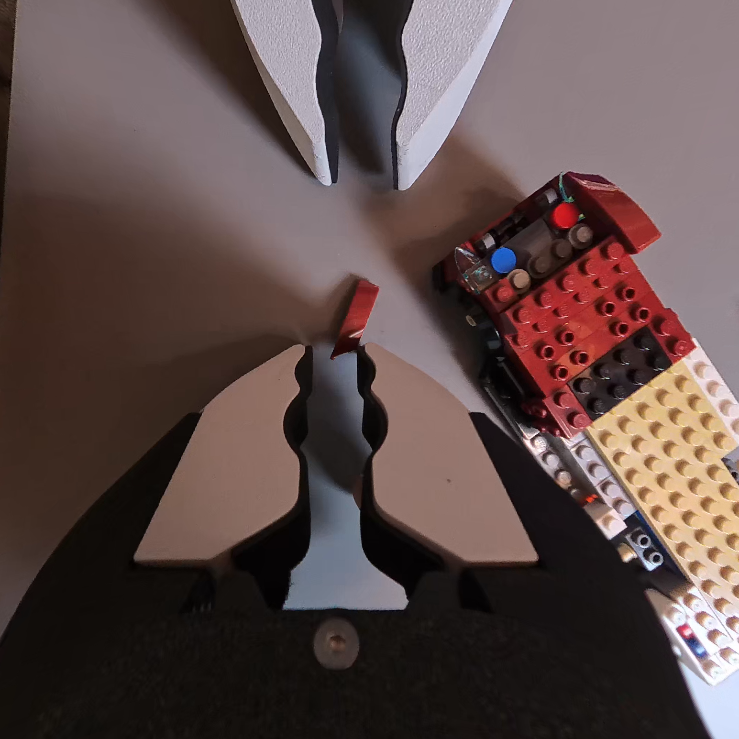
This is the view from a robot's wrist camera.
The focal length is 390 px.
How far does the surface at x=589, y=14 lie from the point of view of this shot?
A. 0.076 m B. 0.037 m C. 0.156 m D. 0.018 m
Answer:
C.
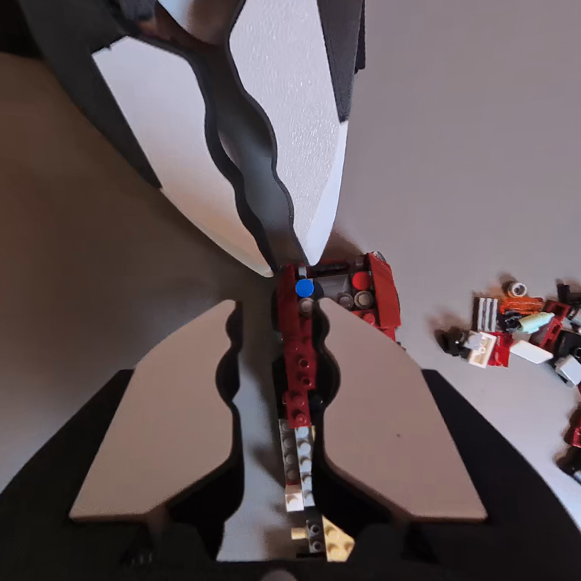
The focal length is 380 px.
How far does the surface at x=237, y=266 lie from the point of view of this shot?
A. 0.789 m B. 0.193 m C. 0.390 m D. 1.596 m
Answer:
B.
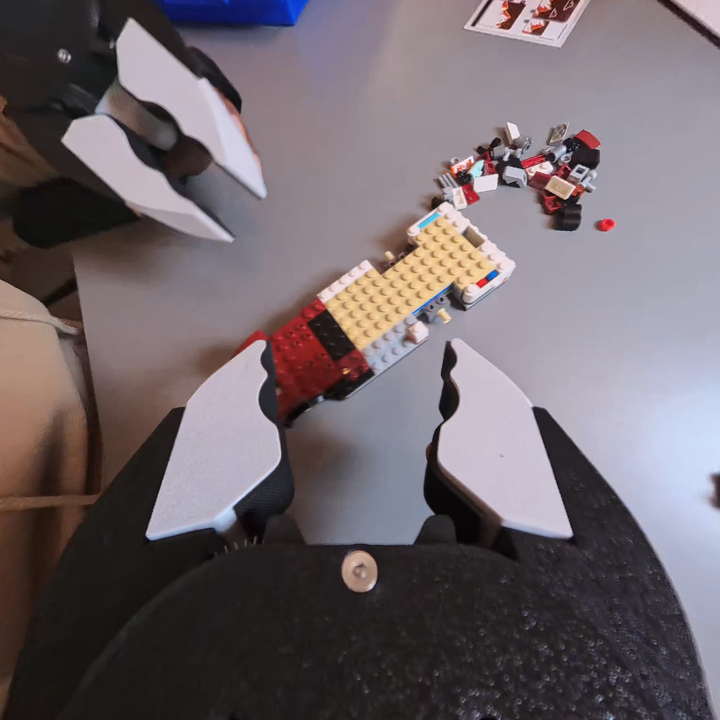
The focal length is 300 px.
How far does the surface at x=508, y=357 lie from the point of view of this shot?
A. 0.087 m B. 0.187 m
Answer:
B.
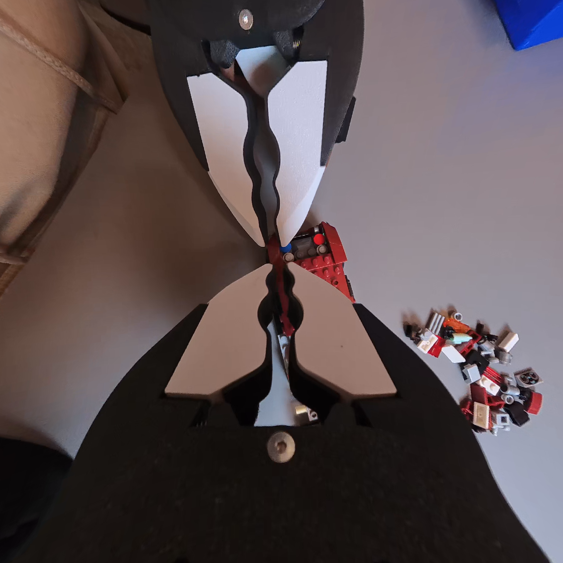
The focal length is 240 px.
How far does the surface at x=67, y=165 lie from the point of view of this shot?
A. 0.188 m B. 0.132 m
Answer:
A.
